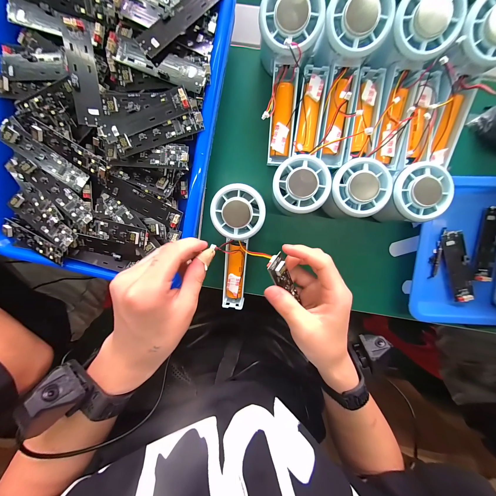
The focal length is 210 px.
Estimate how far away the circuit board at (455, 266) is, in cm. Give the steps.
Edge pixels: (448, 230), (464, 302)
Physical size ~ 9.3 cm
Size in the image = sqrt((464 - 448)**2 + (302 - 230)**2) = 74 px
Depth = focal length * physical size / size in the image = 210 * 9.3 / 74 = 26.4 cm
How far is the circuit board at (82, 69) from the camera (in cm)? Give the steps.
Edge pixels: (75, 31), (93, 127)
Physical size ~ 9.7 cm
Size in the image = sqrt((93 - 75)**2 + (127 - 31)**2) = 98 px
Depth = focal length * physical size / size in the image = 210 * 9.7 / 98 = 20.8 cm
